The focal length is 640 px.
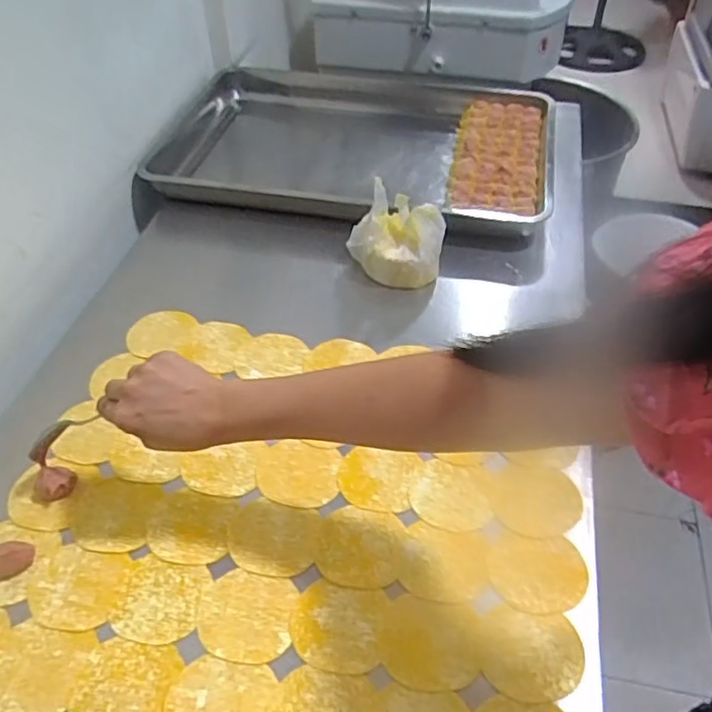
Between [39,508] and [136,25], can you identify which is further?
[136,25]

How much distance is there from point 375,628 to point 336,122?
2.886 feet

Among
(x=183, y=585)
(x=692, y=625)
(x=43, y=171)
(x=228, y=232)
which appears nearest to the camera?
(x=183, y=585)

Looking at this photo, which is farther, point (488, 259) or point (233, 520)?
point (488, 259)

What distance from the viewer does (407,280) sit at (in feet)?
2.64

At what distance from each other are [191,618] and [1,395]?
356mm

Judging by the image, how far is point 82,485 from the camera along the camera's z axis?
613 millimetres

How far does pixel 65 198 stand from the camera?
0.82m

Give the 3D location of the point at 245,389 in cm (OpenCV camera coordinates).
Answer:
(-8.7, 2.7, 50.4)

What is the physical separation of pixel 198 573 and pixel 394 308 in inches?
15.35

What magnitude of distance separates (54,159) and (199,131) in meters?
0.33

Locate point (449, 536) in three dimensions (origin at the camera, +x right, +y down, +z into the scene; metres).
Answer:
(0.084, 0.162, 0.568)

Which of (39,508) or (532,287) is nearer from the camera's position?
(39,508)

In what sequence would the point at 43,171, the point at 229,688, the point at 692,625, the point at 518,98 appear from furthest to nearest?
the point at 692,625 > the point at 518,98 > the point at 43,171 > the point at 229,688

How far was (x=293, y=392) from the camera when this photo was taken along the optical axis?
0.49 metres

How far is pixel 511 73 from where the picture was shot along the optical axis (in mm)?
1317

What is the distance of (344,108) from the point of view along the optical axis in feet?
3.71

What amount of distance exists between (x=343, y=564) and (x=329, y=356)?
10.04 inches

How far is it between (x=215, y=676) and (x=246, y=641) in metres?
0.03

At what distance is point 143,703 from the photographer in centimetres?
47.8

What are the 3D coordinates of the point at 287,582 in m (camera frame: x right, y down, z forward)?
(-0.059, 0.195, 0.544)

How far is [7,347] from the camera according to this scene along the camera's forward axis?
72.0 cm

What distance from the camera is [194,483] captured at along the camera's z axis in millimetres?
617
